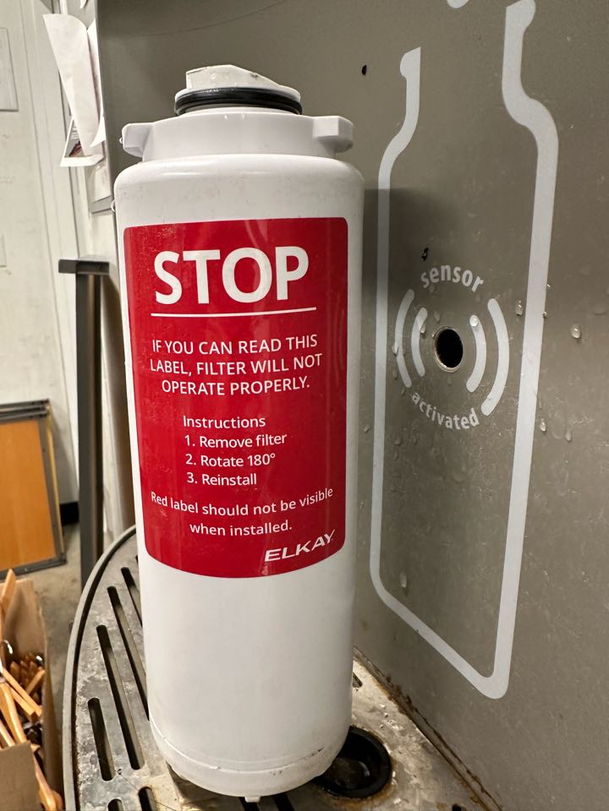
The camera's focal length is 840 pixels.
**For the log: distance between the black rubber gasket at (236, 99) and the white plastic filter body at (277, 624) (cm)? No need to be exact.**
17

**Please tell me the depth of the filter cap as seen from the camera. Give it in cm. No need to be exact.**
26

**The surface at (221, 406) is how far from the camera (cm)? No need to be exact.**
27

**How far is the white plastic filter body from where the picture was taken (cm)? No need to be exact.**
29

**Let me know the depth of the red label with white text at (241, 390). Give it in cm. No need to be exact.**
27

**Distance to the surface at (375, 24) exceeds distance to the black rubber gasket at (236, 99) by how much (cm)? No need to be exact.**
6

